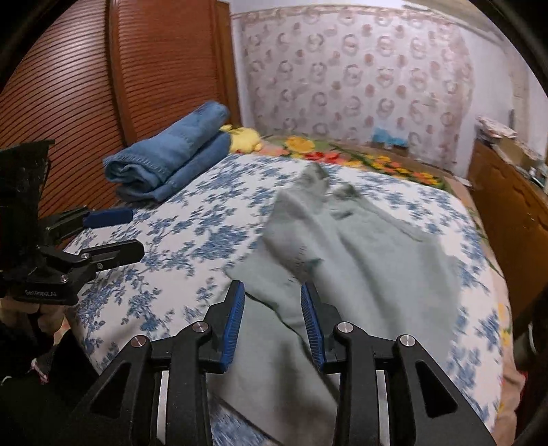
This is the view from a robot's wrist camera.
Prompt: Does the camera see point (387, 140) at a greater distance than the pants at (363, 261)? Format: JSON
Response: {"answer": true}

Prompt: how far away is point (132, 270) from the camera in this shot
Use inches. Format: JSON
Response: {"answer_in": 9.0}

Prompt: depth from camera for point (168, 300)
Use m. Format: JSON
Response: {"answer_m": 0.195}

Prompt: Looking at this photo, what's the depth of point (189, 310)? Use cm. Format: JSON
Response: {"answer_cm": 18.6}

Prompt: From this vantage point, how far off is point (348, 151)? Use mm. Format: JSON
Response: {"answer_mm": 1188}

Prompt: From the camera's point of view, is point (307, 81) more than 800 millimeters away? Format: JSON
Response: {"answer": true}

